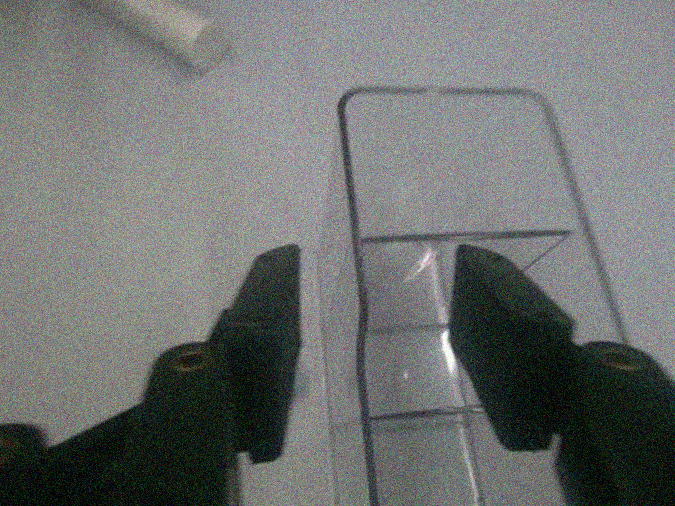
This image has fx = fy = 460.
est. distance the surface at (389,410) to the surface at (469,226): 4 inches
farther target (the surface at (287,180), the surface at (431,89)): The surface at (431,89)
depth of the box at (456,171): 10 inches
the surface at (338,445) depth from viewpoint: 7 inches
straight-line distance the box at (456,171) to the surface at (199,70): 6 inches
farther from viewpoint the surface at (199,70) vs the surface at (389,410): The surface at (199,70)
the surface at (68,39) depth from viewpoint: 10 inches
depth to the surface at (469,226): 9 inches
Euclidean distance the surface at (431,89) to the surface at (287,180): 4 inches
